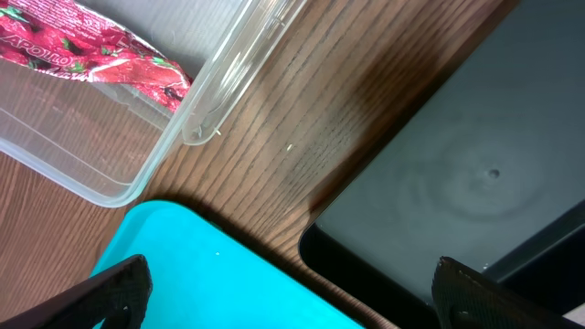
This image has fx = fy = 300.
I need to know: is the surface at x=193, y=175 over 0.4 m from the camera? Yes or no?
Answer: no
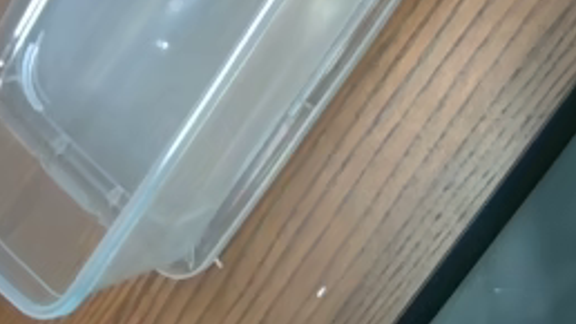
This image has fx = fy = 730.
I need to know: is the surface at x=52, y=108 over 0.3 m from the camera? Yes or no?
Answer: yes
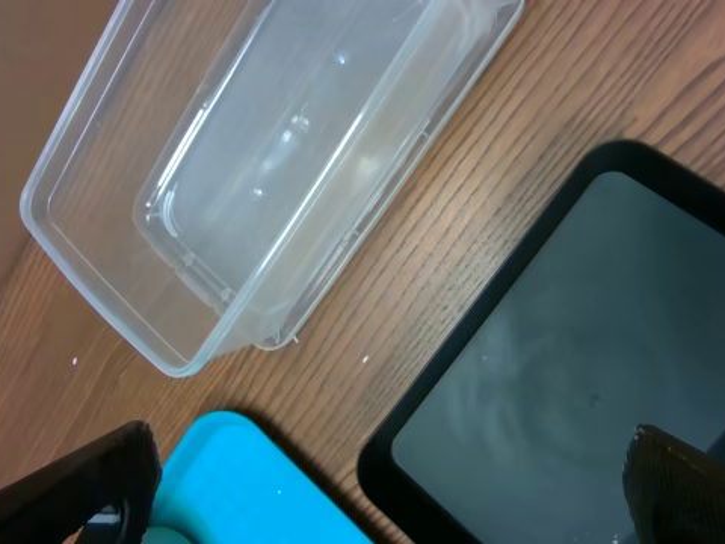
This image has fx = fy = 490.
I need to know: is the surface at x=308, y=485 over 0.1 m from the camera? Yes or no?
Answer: yes
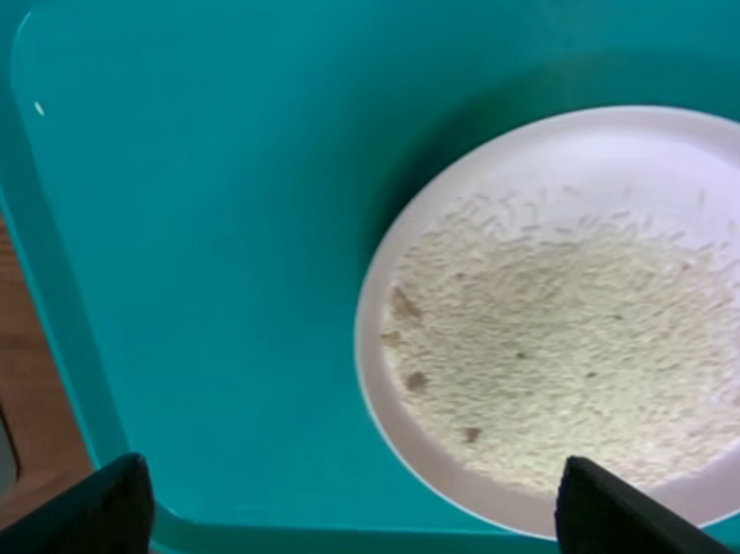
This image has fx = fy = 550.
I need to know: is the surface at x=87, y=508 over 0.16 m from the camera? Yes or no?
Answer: no
